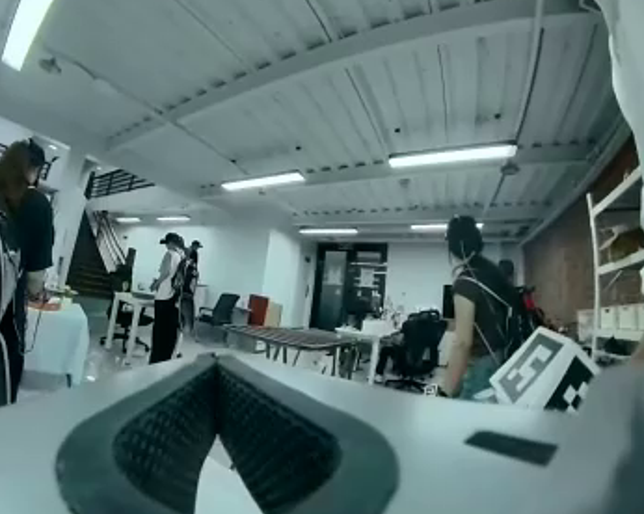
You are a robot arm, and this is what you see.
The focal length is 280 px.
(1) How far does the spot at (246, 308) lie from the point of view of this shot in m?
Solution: Estimated at 4.94 m.
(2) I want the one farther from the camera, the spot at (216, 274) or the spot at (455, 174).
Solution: It would be the spot at (216, 274).
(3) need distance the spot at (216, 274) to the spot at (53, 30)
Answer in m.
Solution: 4.44 m or so.
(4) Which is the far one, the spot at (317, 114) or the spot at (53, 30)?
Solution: I think the spot at (317, 114).
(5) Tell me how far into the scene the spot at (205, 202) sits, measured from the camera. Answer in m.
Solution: I'd say 4.43 m.
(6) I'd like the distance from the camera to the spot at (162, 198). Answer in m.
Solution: 4.22 m or so.
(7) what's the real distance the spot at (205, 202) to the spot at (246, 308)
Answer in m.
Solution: The distance is about 2.04 m.
